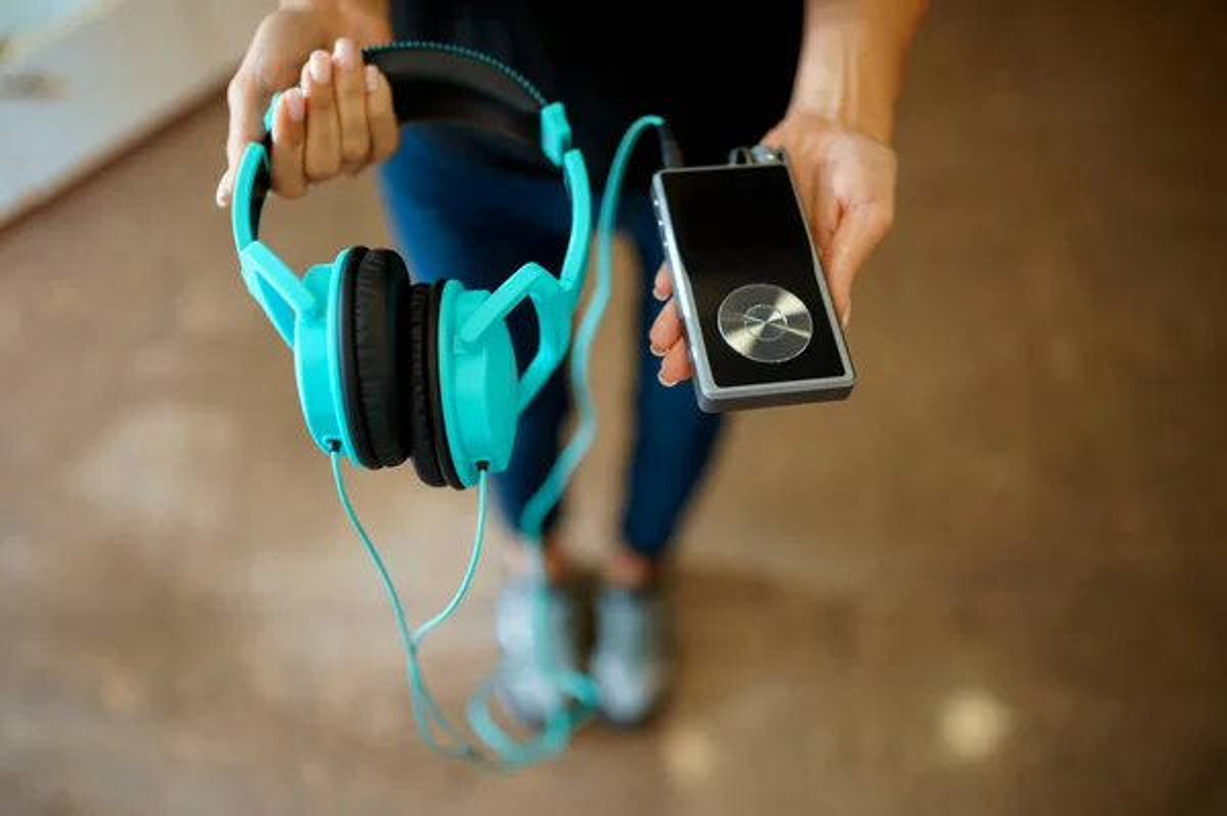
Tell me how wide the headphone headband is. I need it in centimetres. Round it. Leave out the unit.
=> 17
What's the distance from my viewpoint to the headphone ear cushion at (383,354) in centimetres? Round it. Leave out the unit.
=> 52
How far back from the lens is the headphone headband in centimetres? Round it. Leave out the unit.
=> 62
